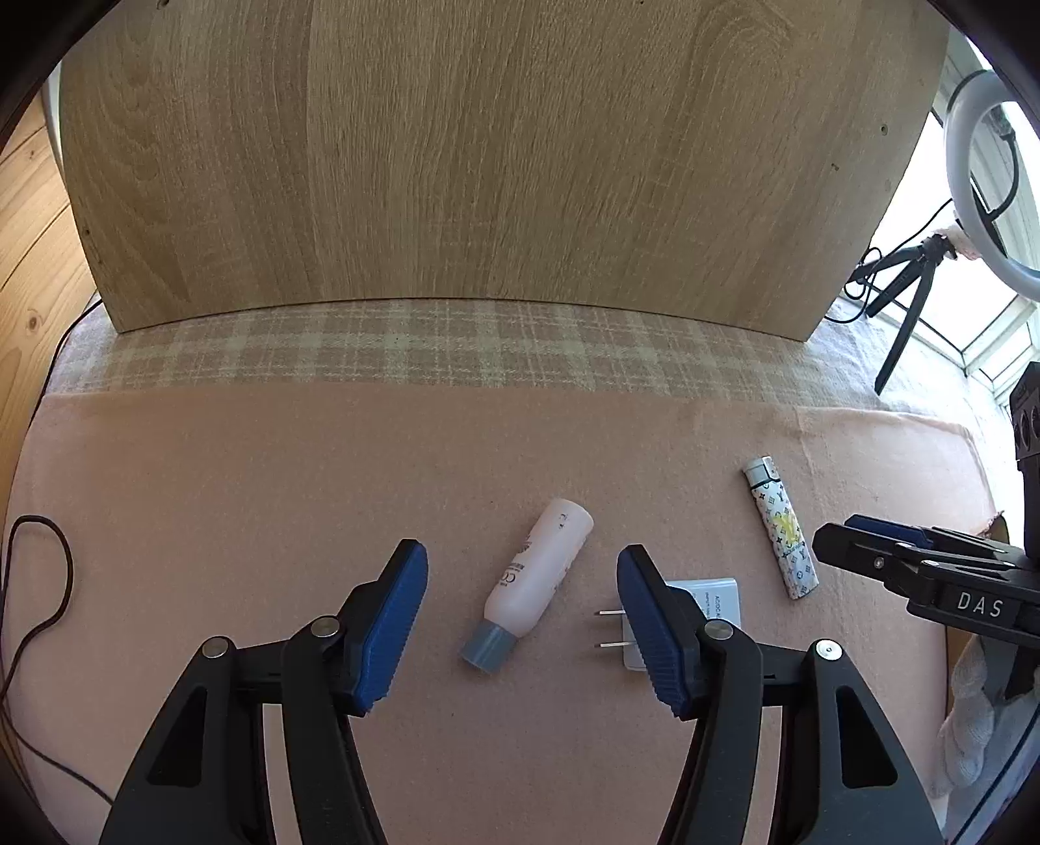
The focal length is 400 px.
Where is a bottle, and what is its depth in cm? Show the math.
Position in the image: (537, 576)
Edge pixels: (503, 572), (551, 601)
Size in the image = sqrt((551 - 503)^2 + (601 - 572)^2) = 56 px
Actual size ≈ 2.0 cm
Distance from the camera = focal length * actual size / size in the image = 400 * 2.0 / 56 = 14.3 cm
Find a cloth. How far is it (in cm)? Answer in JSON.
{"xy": [416, 348], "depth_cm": 19.9}
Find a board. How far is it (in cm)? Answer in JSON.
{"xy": [494, 150], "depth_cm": 15.0}
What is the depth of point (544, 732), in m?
0.127
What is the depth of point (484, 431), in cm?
18.4
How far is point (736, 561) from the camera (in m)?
0.176
